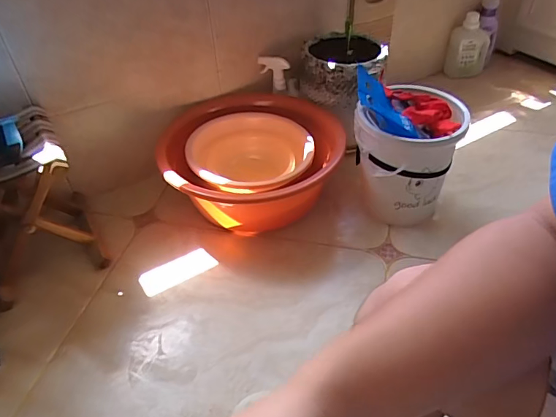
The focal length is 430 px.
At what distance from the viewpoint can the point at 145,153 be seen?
1.257 m

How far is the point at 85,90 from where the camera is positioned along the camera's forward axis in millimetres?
1047

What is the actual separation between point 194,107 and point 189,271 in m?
0.465

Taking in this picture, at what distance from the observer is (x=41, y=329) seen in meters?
0.898

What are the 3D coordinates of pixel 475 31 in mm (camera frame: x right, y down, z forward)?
(705, -631, 1479)

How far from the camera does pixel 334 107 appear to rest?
1.155 metres

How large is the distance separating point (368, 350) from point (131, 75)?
3.287 feet

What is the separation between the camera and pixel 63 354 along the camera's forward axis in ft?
2.836

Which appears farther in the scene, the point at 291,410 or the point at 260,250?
the point at 260,250

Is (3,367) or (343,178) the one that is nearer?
(3,367)

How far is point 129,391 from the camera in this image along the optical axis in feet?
2.634

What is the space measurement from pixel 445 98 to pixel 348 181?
348 millimetres

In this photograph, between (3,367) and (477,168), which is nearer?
(3,367)

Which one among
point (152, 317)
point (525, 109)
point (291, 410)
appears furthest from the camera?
point (525, 109)

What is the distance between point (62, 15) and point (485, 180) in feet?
3.695

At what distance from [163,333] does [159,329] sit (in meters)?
0.015

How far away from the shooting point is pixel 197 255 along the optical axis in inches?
40.25

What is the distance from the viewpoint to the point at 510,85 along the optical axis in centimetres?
154.8

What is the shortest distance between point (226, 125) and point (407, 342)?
3.280 ft

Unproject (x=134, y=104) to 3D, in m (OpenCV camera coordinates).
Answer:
(-0.366, -0.269, 1.125)

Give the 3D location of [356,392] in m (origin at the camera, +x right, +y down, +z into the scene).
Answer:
(0.042, 0.098, 0.230)

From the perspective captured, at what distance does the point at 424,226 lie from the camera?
1.075 meters

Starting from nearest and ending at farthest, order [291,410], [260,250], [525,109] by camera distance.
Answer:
[291,410] → [260,250] → [525,109]
